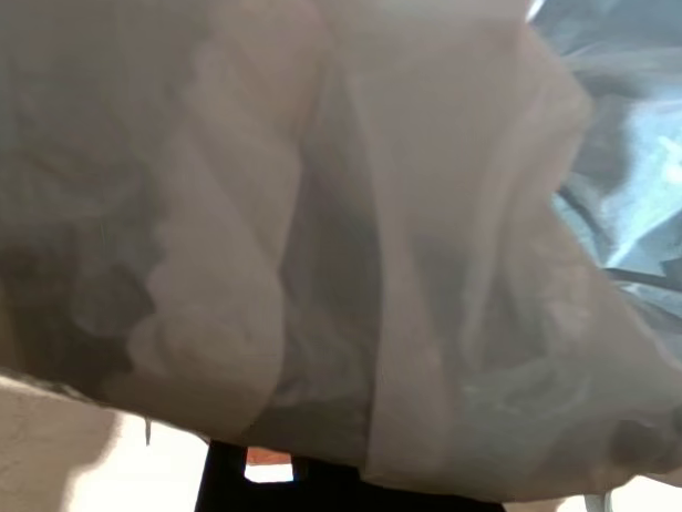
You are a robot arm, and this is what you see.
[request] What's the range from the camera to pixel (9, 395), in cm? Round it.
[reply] 35 centimetres
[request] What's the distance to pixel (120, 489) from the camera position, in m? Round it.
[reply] 0.41 metres
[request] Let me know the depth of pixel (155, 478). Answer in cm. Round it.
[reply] 42 centimetres
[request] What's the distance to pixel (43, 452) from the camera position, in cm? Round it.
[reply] 38 centimetres
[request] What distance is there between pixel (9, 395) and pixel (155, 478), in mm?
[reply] 106 millimetres
